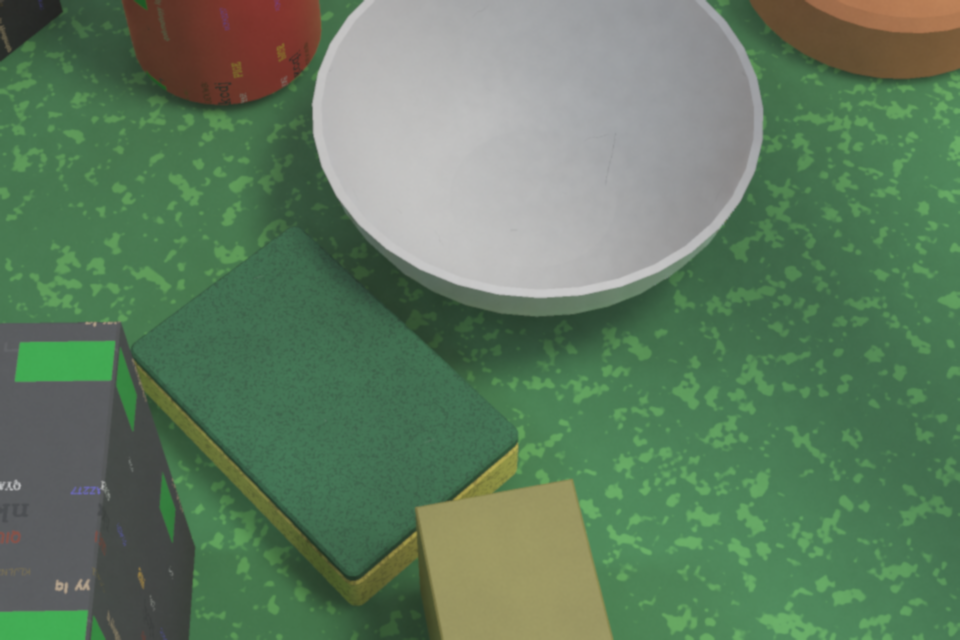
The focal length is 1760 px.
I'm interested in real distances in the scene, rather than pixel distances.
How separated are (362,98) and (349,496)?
0.510ft

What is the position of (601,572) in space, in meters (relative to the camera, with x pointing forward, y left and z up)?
(0.579, -0.040, -0.083)

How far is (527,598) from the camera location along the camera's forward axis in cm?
50.6

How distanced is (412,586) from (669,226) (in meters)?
0.160

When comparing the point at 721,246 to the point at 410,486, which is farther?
the point at 721,246

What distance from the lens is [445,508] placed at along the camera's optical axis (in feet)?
1.706

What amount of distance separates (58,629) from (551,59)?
1.087 ft

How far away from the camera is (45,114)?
0.675 metres

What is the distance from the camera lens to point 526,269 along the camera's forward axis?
0.635 m

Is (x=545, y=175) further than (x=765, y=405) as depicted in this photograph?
Yes

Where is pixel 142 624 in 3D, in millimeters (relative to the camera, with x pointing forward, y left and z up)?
(483, 92, -83)

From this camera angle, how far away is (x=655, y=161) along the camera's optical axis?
25.67 inches

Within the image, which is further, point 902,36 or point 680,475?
point 902,36

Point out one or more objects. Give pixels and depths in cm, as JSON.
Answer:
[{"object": "sponge", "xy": [324, 410], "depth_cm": 57.9}]

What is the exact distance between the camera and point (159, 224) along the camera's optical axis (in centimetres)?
64.9

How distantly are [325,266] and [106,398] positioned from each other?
6.76 inches

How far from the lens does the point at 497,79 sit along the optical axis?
2.193ft

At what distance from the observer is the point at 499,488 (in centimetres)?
59.5
